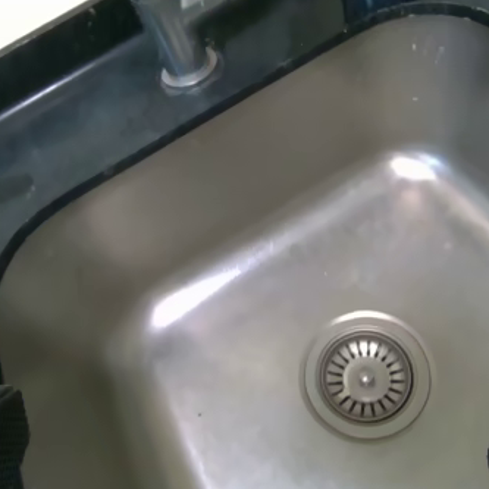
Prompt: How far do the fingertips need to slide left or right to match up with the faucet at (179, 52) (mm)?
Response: 70 mm left

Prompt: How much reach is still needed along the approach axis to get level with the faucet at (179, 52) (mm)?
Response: About 348 mm

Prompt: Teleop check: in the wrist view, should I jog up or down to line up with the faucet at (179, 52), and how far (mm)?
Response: 38 mm up

